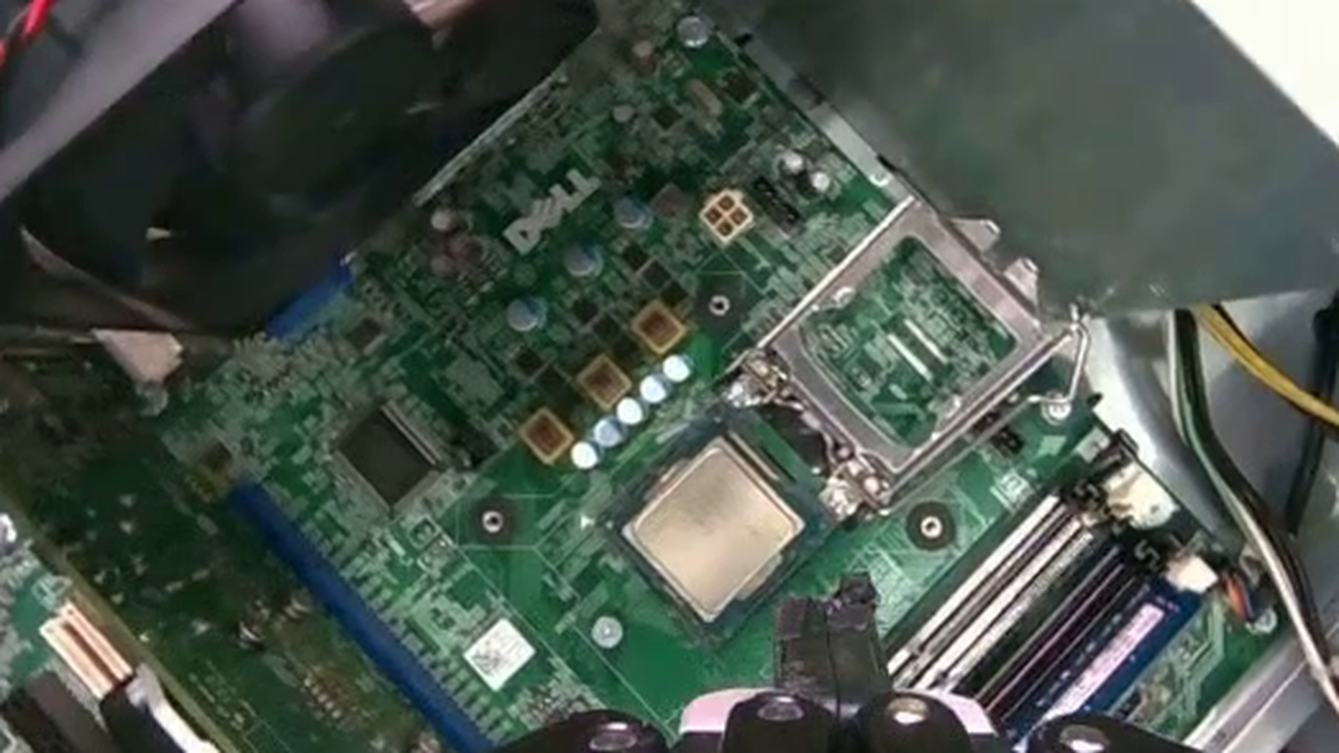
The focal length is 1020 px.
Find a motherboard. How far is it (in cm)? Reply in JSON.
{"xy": [666, 375], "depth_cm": 24.2}
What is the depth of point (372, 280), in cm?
24.9
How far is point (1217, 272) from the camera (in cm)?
16.6
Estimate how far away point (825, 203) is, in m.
0.258
